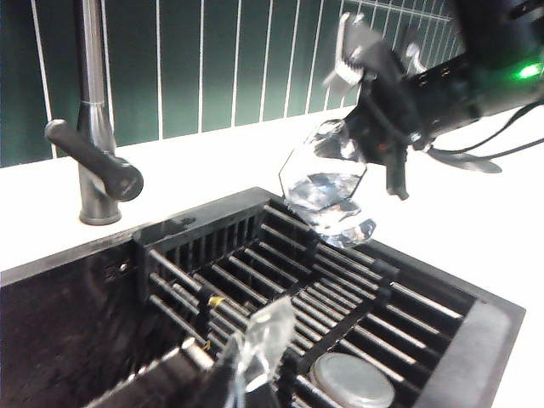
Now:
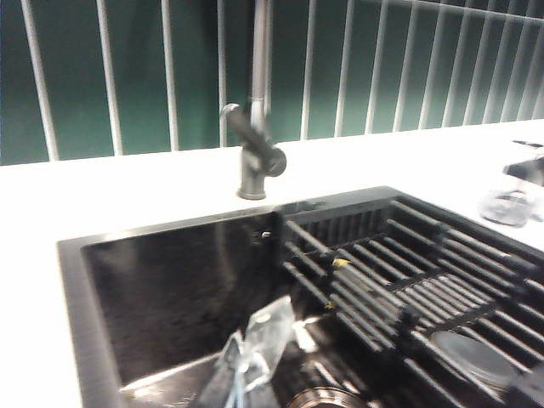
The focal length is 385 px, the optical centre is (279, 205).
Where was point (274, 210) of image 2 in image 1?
[132, 238]
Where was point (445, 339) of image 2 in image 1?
[328, 367]
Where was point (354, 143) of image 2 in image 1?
[219, 138]
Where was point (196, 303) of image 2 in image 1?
[40, 366]
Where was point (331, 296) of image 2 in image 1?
[208, 336]
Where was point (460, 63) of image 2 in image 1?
[319, 49]
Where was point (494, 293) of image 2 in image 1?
[364, 296]
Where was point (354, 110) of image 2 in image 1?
[218, 101]
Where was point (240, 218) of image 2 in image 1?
[86, 256]
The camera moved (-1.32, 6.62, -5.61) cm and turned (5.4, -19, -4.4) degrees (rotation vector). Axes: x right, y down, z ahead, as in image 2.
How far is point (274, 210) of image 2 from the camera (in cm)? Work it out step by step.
In image 1: (132, 238)
Lens distortion: small
Without the rotation = (132, 238) rotated by (-5.4, 19, 4.4) degrees = (262, 266)
Disparity in y = 266 - 210 = 56 px
Pixels from centre = 266 - 205 = 61 px
Depth = (focal length · move down - pixels from centre · move ahead) / disparity = (385 · 6.62 - 61 · (-5.61)) / 56 = (2548.7 - (-342.21)) / 56 = 2890.91 / 56 = 51.6 cm
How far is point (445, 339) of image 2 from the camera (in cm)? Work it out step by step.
In image 1: (328, 367)
Lens distortion: small
Without the rotation = (328, 367) rotated by (-5.4, 19, 4.4) degrees = (458, 441)
Disparity in y = 441 - 339 = 102 px
Pixels from centre = 441 - 205 = 236 px
Depth = (focal length · move down - pixels from centre · move ahead) / disparity = (385 · 6.62 - 236 · (-5.61)) / 102 = (2548.7 - (-1323.96)) / 102 = 3872.66 / 102 = 38.0 cm
